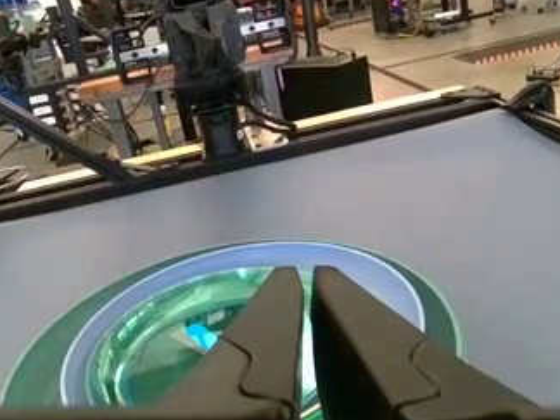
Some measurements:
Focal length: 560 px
Determine whether the surface at (x=35, y=56) or the surface at (x=9, y=260) is closer to the camera.
A) the surface at (x=35, y=56)
B) the surface at (x=9, y=260)
B
hey which is further back, the surface at (x=11, y=305) or the surface at (x=495, y=64)
A) the surface at (x=11, y=305)
B) the surface at (x=495, y=64)
B
Measure the straight-line distance from the surface at (x=495, y=64) to the surface at (x=9, y=260).
A) 610.6 cm
B) 149.9 cm
C) 239.4 cm
D) 382.4 cm
D
Looking at this photo, is the surface at (x=70, y=367) or the surface at (x=190, y=325) farther from where the picture was taken?
A) the surface at (x=70, y=367)
B) the surface at (x=190, y=325)
B
How far is the surface at (x=332, y=16) from me, looking through this camera?
A) 743.0 cm
B) 514.3 cm
B
